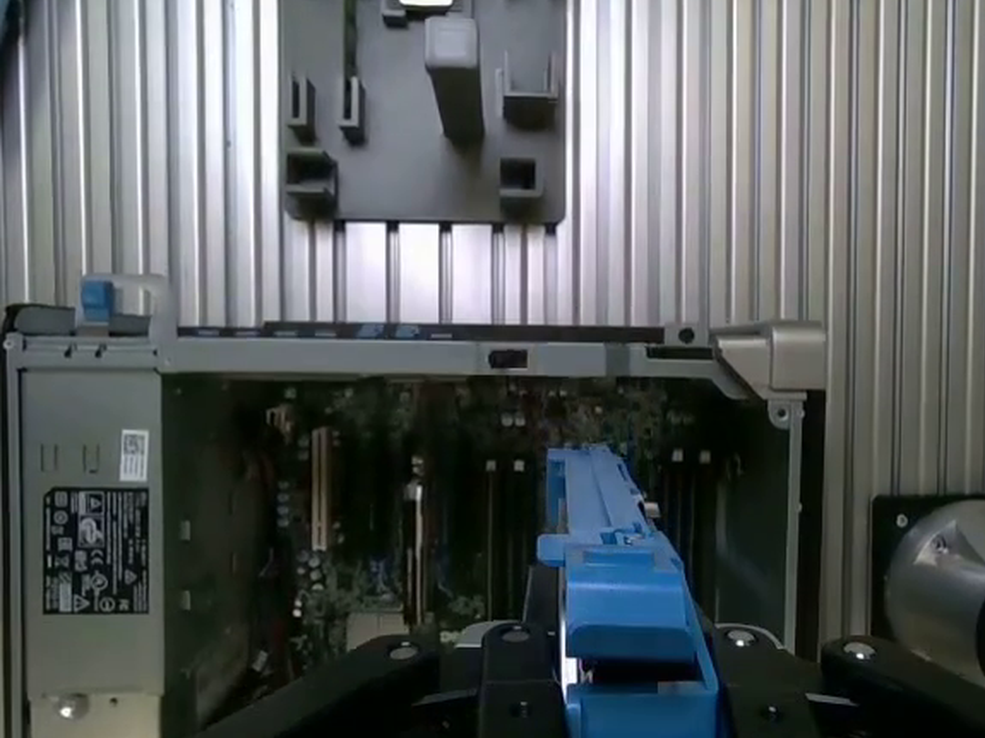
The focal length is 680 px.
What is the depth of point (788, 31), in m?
0.533
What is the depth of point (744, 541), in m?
0.463
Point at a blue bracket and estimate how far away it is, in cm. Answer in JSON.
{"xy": [629, 613], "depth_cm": 11.1}
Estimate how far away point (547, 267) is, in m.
0.517
